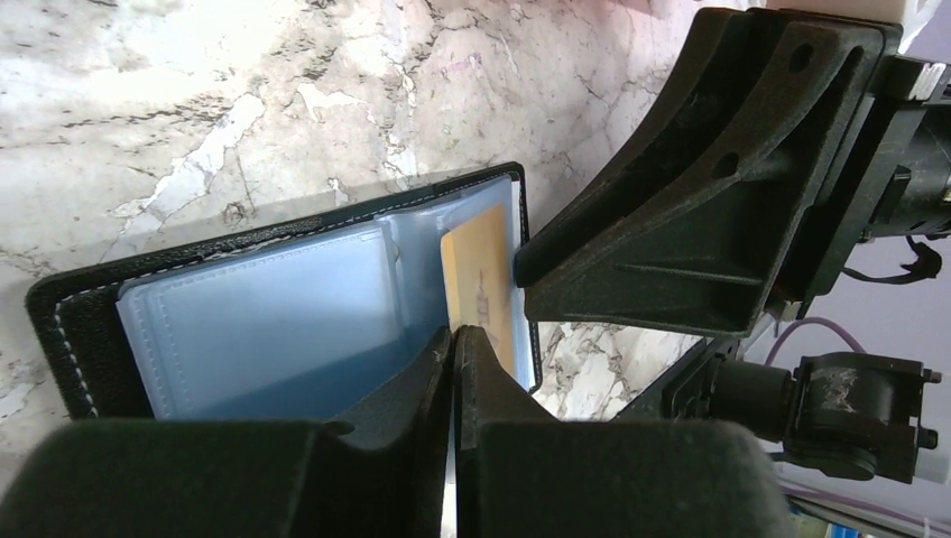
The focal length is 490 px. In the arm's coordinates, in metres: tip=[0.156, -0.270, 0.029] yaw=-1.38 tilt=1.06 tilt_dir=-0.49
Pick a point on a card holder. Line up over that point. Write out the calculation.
Card holder: pixel (93, 346)
Where the gripper would land: (406, 324)
Offset right in the picture ≈ -0.085 m
Offset up in the picture ≈ 0.011 m (measured parallel to the ground, though from here the point appears below the landing spot)
Picture right, in the arm's axes = (cos(yaw), sin(yaw)) = (cos(-1.38), sin(-1.38)) = (0.190, -0.982)
Picture up, in the arm's axes = (-sin(yaw), cos(yaw)) = (0.982, 0.190)
Move = offset right × picture right + offset up × picture up = -0.085 × (0.190, -0.982) + 0.011 × (0.982, 0.190) = (-0.005, 0.086) m
Goal = tip + move = (0.156, -0.270) + (-0.005, 0.086) = (0.151, -0.184) m
Length of the move = √((-0.005)² + 0.086²) = 0.086 m
Lined up before moving (within 0.02 m)? 0.086 ≥ 0.02, so no
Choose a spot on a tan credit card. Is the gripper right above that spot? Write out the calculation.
Tan credit card: pixel (477, 262)
Where the gripper would land: (406, 324)
Offset right in the picture ≈ 0.019 m
Offset up in the picture ≈ 0.020 m
Picture right, in the arm's axes = (cos(yaw), sin(yaw)) = (cos(-1.38), sin(-1.38)) = (0.190, -0.982)
Picture up, in the arm's axes = (-sin(yaw), cos(yaw)) = (0.982, 0.190)
Move = offset right × picture right + offset up × picture up = 0.019 × (0.190, -0.982) + 0.020 × (0.982, 0.190) = (0.023, -0.015) m
Goal = tip + move = (0.156, -0.270) + (0.023, -0.015) = (0.179, -0.285) m
Length of the move = √(0.023² + (-0.015)²) = 0.027 m
Lined up (within 0.02 m)? 0.027 ≥ 0.02, so no
